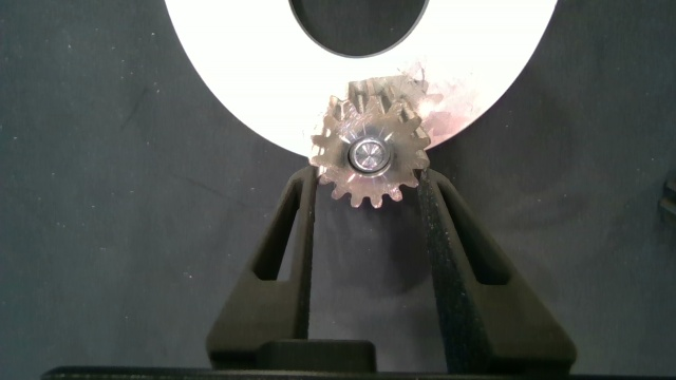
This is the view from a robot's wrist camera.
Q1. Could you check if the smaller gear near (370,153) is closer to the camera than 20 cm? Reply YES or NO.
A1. YES

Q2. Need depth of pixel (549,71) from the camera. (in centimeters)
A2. 13.4 cm

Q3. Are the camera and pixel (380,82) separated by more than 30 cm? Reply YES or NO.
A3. NO

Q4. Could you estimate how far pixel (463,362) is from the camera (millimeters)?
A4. 80 mm

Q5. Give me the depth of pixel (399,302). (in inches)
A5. 7.8 in

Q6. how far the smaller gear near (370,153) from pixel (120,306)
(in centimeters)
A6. 18.6 cm

